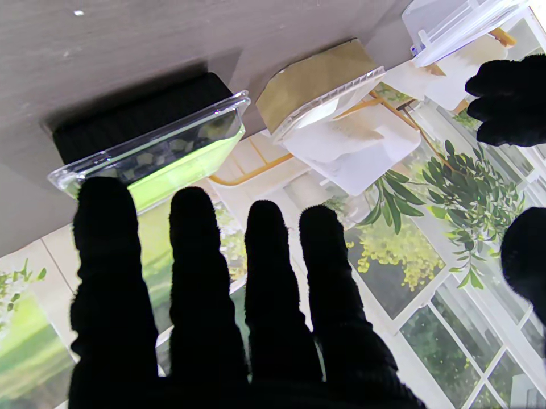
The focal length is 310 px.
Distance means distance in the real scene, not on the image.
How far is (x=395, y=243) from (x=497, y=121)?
41.9cm

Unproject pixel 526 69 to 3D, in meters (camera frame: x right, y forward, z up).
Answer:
(0.182, 0.226, 0.097)

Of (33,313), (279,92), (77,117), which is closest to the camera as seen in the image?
(77,117)

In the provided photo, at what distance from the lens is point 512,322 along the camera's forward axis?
640 millimetres

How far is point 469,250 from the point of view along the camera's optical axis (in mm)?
676

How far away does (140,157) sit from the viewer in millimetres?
210

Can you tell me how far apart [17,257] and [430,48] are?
0.61 meters

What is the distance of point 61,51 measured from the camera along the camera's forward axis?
14.5cm

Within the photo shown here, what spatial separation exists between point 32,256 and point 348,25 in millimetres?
517

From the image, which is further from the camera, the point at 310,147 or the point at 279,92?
the point at 310,147

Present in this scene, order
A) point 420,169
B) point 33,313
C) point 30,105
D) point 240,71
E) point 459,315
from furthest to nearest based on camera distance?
point 420,169 → point 459,315 → point 33,313 → point 240,71 → point 30,105

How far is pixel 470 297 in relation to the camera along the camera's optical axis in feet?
2.06

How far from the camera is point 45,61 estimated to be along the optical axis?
0.14 m

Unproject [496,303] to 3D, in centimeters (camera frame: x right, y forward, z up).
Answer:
(45.3, 64.5, -20.2)

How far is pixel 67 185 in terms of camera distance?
0.19 meters

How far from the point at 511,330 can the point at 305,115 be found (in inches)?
24.59

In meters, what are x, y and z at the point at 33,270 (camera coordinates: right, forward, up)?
(-0.342, 0.430, -0.094)

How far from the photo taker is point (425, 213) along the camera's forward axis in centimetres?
67.1

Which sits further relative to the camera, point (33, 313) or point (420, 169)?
point (420, 169)

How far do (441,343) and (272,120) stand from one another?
505 mm

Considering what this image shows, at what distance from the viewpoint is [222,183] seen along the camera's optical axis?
55.0 cm

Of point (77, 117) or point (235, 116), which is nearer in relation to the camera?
point (77, 117)
